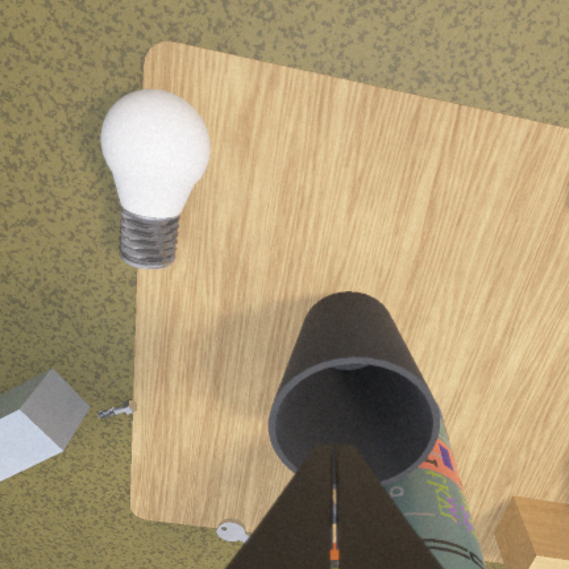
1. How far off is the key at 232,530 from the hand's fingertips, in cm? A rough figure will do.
About 25 centimetres straight-line.
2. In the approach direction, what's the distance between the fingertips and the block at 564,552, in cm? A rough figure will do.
9 centimetres from the fingertips.
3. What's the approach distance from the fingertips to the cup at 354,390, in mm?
Roughly 114 millimetres ahead of the tips.
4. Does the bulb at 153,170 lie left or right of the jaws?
Looks like left.
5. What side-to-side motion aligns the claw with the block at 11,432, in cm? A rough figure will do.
Estimate: 17 centimetres to the left.
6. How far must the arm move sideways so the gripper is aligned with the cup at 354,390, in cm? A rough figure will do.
I'd say 1 centimetre to the right.
